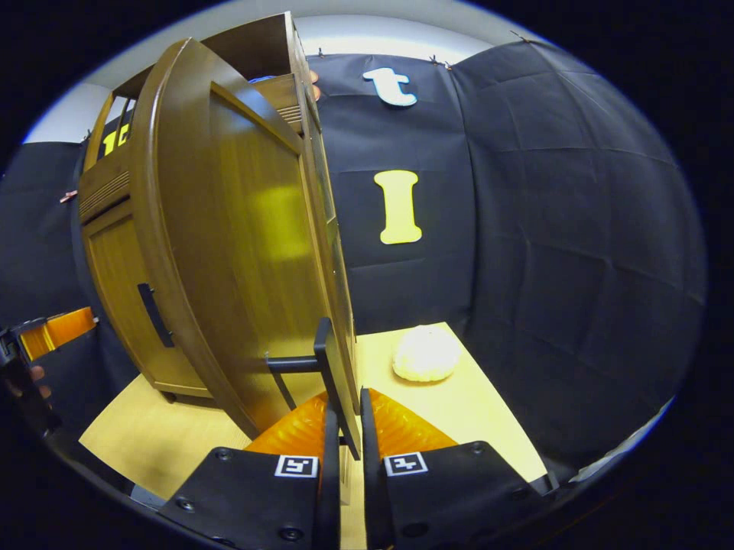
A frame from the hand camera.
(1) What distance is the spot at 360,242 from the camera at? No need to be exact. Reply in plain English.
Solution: Somewhere near 33 cm.
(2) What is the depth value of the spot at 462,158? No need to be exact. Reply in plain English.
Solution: 31 cm, roughly.
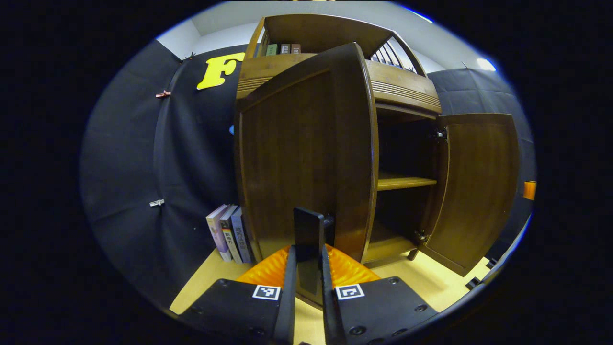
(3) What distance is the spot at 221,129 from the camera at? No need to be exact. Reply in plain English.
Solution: Somewhere near 68 cm.
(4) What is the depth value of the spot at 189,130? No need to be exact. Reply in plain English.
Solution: 64 cm, roughly.
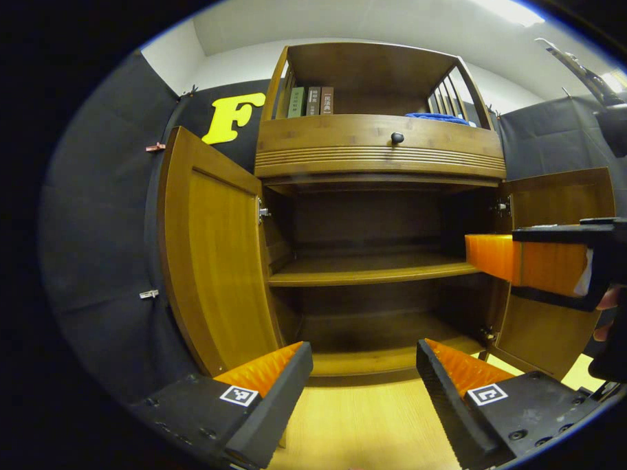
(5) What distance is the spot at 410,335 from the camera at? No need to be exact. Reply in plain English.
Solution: Somewhere near 59 cm.
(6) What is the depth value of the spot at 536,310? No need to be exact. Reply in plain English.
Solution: 24 cm, roughly.
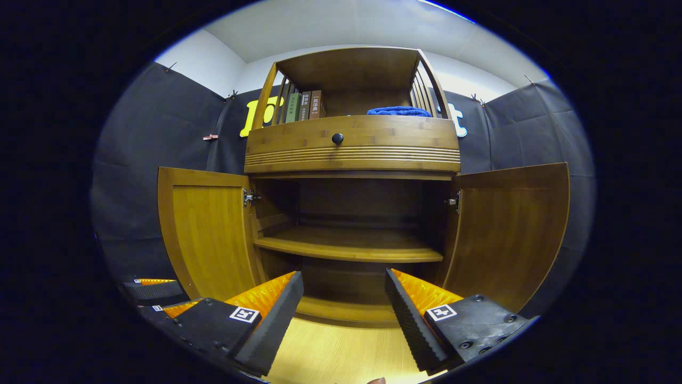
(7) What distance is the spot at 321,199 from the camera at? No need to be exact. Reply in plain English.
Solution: Somewhere near 27 cm.
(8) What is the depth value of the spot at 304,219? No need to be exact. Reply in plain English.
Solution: 27 cm, roughly.
